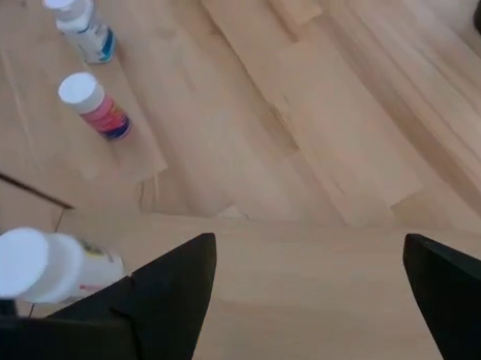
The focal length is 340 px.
In its own frame, the gripper should go toward the white bottle cap at (17, 255) by 7 inches left and 2 inches down.
The lateral offset of the white-capped bottle at (88, 32) from the gripper fingertips is 10 inches left.
The depth at the white-capped bottle at (88, 32) is 16 inches.
In the end effector's frame, the white-capped bottle at (88, 32)'s up/down displacement from the approach line is 4 inches up.
